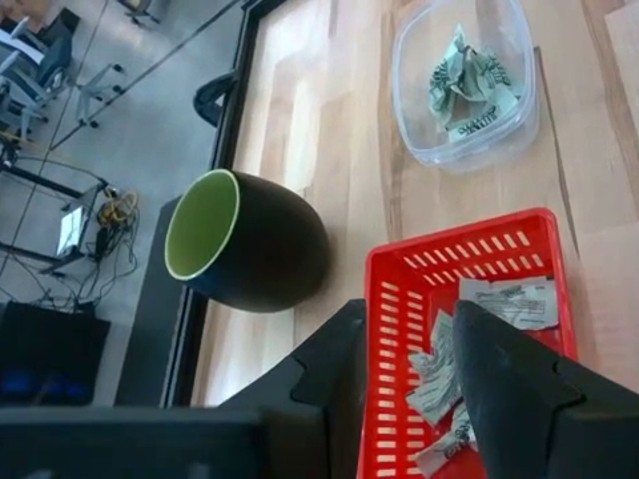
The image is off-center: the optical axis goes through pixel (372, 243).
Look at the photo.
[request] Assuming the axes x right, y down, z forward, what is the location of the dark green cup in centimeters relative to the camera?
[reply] (-8.6, -0.2, 28.5)
